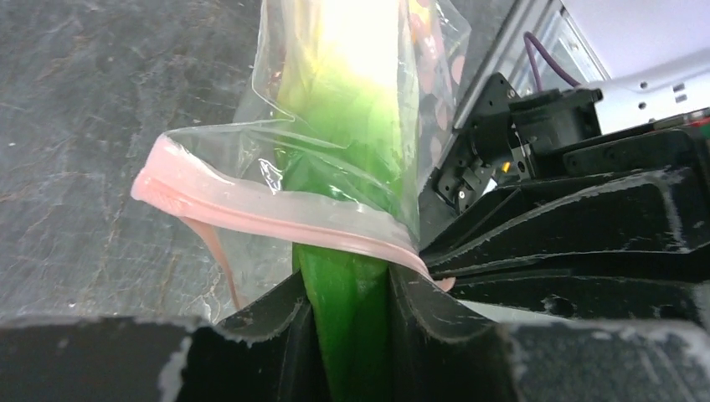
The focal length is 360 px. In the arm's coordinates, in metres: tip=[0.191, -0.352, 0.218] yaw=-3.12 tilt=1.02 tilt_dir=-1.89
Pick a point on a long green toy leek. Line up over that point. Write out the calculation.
Long green toy leek: pixel (347, 126)
Where the gripper would land: (249, 233)
Offset right in the image ≈ -0.015 m (as if seen from straight overhead; perspective puts the point's pixel right of the landing spot)
Offset up in the image ≈ 0.042 m
Image right, in the arm's axes = (cos(yaw), sin(yaw)) = (cos(-3.12), sin(-3.12)) = (-1.000, -0.022)
Image up, in the arm's axes = (-sin(yaw), cos(yaw)) = (0.022, -1.000)
Move = offset right × image right + offset up × image up = -0.015 × (-1.000, -0.022) + 0.042 × (0.022, -1.000) = (0.016, -0.042) m
Target = tip + move = (0.191, -0.352) + (0.016, -0.042) = (0.207, -0.394) m
Distance to move = √(0.016² + (-0.042)²) = 0.045 m
Lined up before the move (within 0.02 m)? 0.045 ≥ 0.02, so no
